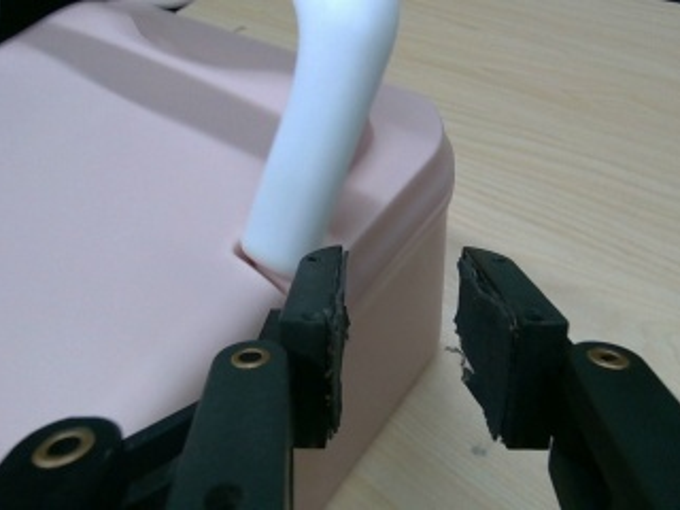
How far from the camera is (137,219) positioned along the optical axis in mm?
145

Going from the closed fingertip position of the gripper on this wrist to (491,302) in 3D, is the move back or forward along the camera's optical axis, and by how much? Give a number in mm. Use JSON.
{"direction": "back", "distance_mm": 31}

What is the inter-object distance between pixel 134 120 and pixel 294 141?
9.0 cm

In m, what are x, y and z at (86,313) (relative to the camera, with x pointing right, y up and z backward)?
(-0.070, -0.016, -0.130)

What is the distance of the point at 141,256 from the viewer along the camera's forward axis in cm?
13.8

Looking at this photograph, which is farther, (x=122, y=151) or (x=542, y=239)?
(x=542, y=239)

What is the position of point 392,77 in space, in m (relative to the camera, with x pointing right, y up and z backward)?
(0.046, 0.156, -0.403)

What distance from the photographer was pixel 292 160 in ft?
0.37

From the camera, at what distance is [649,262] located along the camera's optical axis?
257 millimetres

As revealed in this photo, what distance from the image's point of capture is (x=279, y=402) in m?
0.06

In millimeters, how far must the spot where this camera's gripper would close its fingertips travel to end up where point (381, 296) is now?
45

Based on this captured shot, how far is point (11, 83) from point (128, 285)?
12.3 centimetres

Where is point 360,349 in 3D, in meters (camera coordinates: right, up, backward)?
(0.007, -0.033, -0.164)

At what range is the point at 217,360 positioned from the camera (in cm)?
7.0

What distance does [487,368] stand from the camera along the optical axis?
0.08m

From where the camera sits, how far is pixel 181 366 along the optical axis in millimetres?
99

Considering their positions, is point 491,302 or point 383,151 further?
point 383,151

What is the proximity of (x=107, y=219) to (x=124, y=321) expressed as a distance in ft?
0.13

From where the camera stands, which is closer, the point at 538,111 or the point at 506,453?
the point at 506,453

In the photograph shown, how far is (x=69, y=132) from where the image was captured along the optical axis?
17.2cm

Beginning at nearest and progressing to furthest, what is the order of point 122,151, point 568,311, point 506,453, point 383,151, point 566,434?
1. point 566,434
2. point 383,151
3. point 122,151
4. point 506,453
5. point 568,311

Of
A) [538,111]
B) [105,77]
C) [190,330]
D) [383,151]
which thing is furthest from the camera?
[538,111]

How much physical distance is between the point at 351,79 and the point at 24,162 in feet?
0.43

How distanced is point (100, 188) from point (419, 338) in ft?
0.47

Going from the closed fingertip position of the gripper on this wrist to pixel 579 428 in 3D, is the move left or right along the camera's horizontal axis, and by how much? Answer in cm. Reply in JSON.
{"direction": "right", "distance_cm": 2.1}

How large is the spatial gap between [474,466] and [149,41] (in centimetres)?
23.6

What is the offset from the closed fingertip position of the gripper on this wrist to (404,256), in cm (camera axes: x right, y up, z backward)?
(0.7, 0.6, -3.9)
